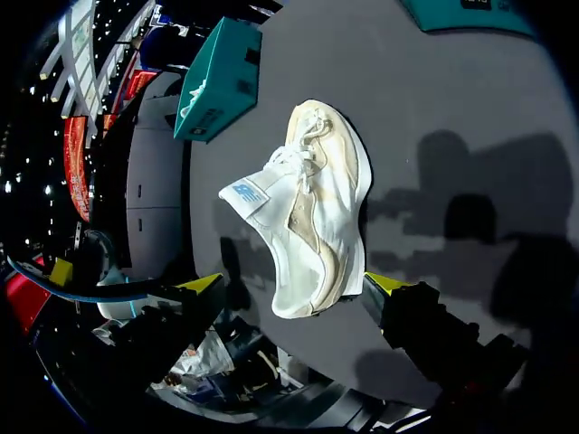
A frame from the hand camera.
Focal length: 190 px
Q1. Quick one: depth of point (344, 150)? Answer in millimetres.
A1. It's roughly 212 mm from the lens.

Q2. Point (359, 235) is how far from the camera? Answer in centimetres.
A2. The camera is 24.1 cm from point (359, 235).

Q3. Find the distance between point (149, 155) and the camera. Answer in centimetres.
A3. The depth is 189.4 cm.

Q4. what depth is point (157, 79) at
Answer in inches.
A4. 69.9 in from the camera.

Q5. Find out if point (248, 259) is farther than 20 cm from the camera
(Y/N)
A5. Y

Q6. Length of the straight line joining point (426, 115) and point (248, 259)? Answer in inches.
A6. Close to 18.6 in.

